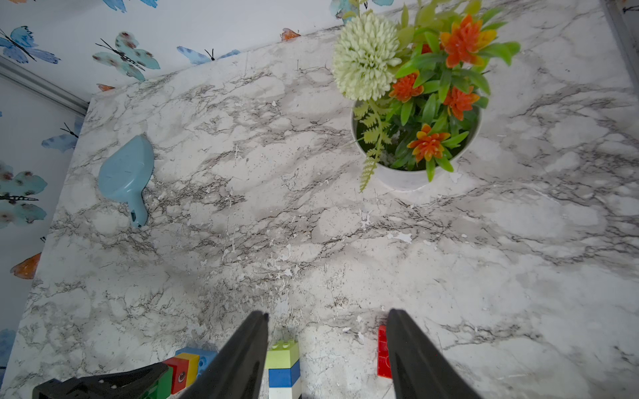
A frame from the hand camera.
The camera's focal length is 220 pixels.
the potted plant at <414, 103> separation from fingertips - 20 centimeters
